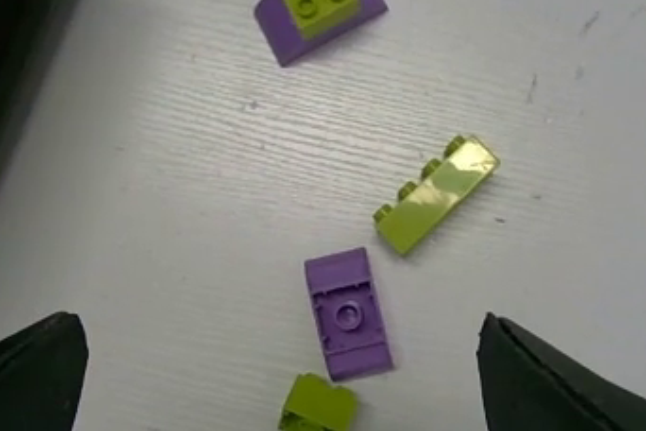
- With zero at the image's left edge, would a horizontal ruler reading at the small yellow-green brick at [316, 411] exceed one at the long yellow-green brick at [435, 193]?
a. no
b. yes
- a. no
- If y increases upward from the bottom of the image, is the y of the long yellow-green brick at [435, 193] minus the y of the purple brick at [350, 312] negative or positive?
a. negative
b. positive
- b. positive
- If the photo were read like a map with north at the top, which of the small yellow-green brick at [316, 411] or the purple brick at [350, 312] would be further north?
a. the purple brick
b. the small yellow-green brick
- a. the purple brick
- If a tool sweeps the long yellow-green brick at [435, 193] leftward in the camera image, does the long yellow-green brick at [435, 193] get closer to the small yellow-green brick at [316, 411]?
a. no
b. yes
- b. yes
